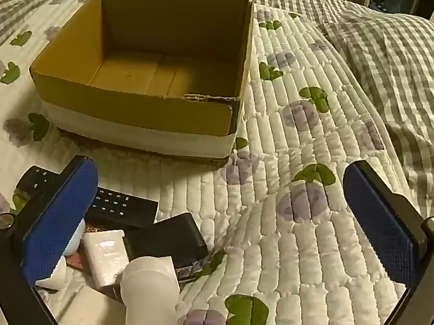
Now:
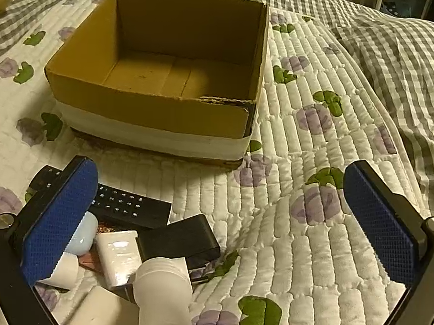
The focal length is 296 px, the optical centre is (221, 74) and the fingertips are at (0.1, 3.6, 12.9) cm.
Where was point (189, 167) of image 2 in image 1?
[176, 165]
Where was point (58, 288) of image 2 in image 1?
[47, 288]
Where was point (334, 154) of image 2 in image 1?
[320, 151]
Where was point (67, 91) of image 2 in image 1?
[53, 91]
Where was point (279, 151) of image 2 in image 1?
[266, 148]
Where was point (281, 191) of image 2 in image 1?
[268, 188]
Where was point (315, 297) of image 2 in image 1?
[302, 295]
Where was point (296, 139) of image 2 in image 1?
[282, 136]
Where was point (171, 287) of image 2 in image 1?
[158, 287]
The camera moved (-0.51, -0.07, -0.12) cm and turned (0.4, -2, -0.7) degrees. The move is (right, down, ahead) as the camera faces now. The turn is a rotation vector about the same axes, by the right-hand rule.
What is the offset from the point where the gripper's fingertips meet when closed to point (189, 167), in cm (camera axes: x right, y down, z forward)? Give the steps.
Same point in image 1: (176, 165)
Lens distortion: small
Without the rotation = (176, 165) rotated by (-0.4, 2, 0.7) degrees = (185, 166)
Disparity in x = 185 - 189 = -4 px, too small to triangulate
Estimated depth ≈ 32.3 cm
Right of the camera ≈ -3.6 cm
Down from the camera ≈ 10.6 cm
Offset = (right, down, depth) - fingertips = (-3.6, 10.6, 32.3) - (0.1, 3.6, 12.9) = (-3.7, 7.0, 19.4) cm
Between the fingers? no
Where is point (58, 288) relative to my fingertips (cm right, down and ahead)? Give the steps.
Same point in image 1: (47, 288)
Lens distortion: too large to triangulate
Estimated depth ≈ 17.3 cm
Right of the camera ≈ -13.9 cm
Down from the camera ≈ 18.3 cm
Offset = (right, down, depth) - fingertips = (-13.9, 18.3, 17.3) - (0.1, 3.6, 12.9) = (-14.0, 14.7, 4.4) cm
Between the fingers? no
